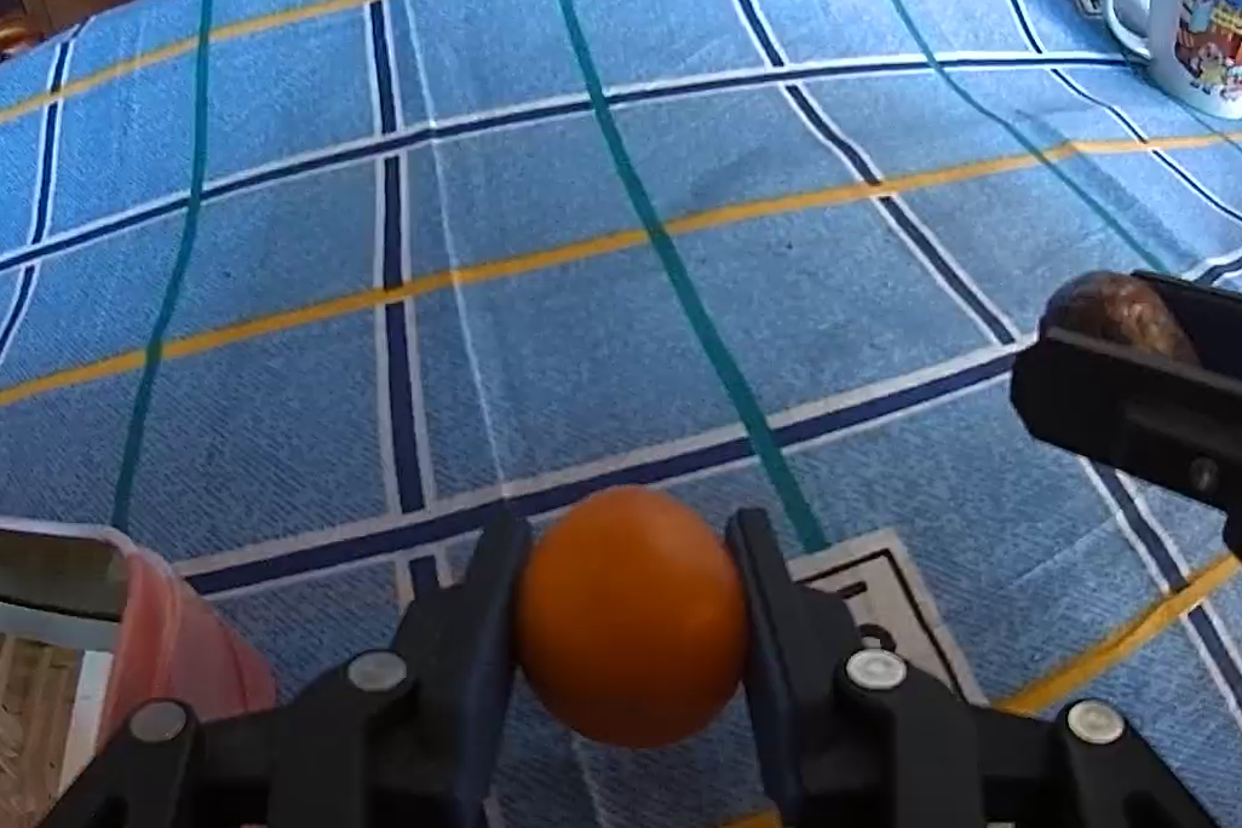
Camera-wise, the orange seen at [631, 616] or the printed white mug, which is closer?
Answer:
the orange
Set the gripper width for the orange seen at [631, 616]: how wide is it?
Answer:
3.1 cm
